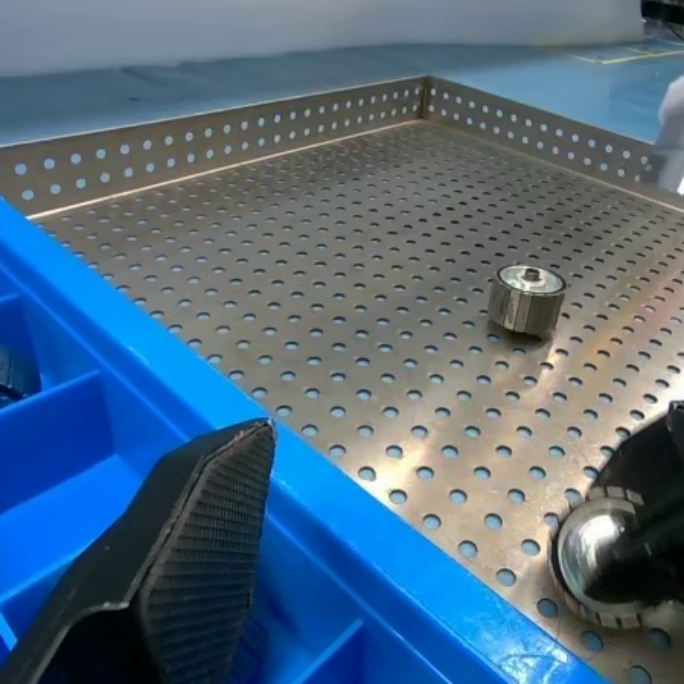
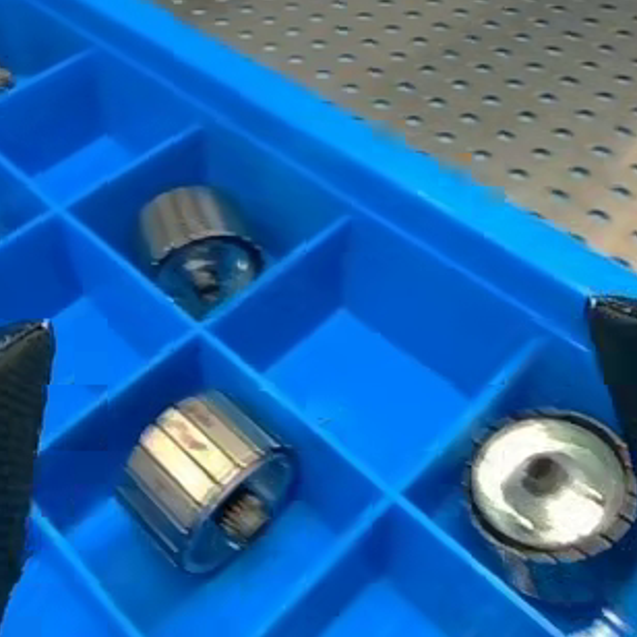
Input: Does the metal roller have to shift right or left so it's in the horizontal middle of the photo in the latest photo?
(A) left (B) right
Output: (B) right
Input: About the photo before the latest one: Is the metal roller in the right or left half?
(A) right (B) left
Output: (A) right
